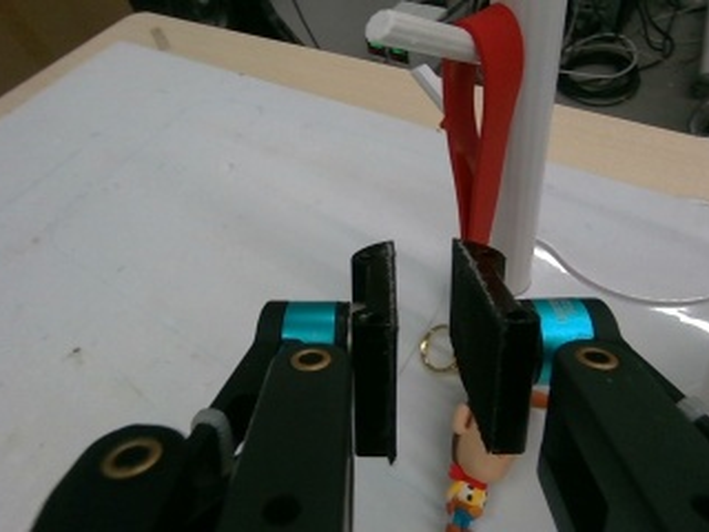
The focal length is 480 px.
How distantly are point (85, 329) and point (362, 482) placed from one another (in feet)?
0.613

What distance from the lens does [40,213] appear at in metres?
0.361

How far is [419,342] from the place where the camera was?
23.5cm

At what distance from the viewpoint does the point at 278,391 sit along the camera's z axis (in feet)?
0.212

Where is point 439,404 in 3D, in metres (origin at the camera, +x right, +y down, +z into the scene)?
(0.039, 0.062, 0.215)

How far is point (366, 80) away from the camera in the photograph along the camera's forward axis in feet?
1.282

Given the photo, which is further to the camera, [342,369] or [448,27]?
[448,27]

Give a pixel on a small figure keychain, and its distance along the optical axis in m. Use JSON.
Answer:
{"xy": [470, 475], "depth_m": 0.182}

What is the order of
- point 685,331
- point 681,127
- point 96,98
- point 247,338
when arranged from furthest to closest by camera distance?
point 681,127, point 96,98, point 247,338, point 685,331

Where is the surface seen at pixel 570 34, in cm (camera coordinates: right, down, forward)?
(62.4, -66.8, 135.5)

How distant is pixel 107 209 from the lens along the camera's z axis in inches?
13.69

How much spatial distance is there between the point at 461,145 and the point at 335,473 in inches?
4.37

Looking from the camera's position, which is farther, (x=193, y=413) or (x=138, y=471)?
(x=193, y=413)

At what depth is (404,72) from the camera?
1.283ft

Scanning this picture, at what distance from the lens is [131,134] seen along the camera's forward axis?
0.401 meters

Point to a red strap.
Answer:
(479, 123)

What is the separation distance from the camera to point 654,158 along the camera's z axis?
294 millimetres

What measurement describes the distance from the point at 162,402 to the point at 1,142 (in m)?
0.343

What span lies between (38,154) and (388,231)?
0.323m
